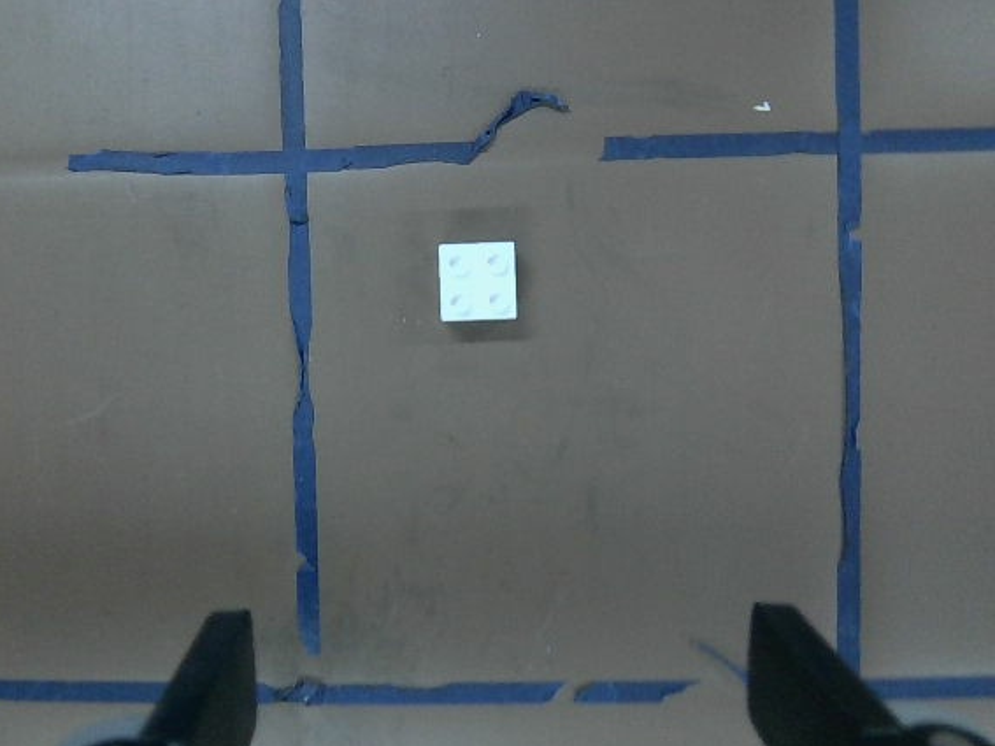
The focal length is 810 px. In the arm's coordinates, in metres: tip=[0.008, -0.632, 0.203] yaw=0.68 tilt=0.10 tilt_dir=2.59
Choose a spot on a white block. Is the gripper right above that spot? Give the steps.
White block: pixel (474, 271)
Where the gripper would land: (481, 464)
Offset right in the image ≈ -0.003 m
Offset up in the image ≈ 0.084 m
Image right, in the arm's axes = (cos(yaw), sin(yaw)) = (cos(0.68), sin(0.68)) = (0.778, 0.629)
Image up, in the arm's axes = (-sin(yaw), cos(yaw)) = (-0.629, 0.778)
Move = offset right · image right + offset up · image up = -0.003 · (0.778, 0.629) + 0.084 · (-0.629, 0.778) = (-0.055, 0.063) m
New position = tip + move = (0.008, -0.632) + (-0.055, 0.063) = (-0.047, -0.569) m
Distance to move = √((-0.055)² + 0.063²) = 0.084 m
Lined up (within 0.02 m)? 0.084 ≥ 0.02, so no
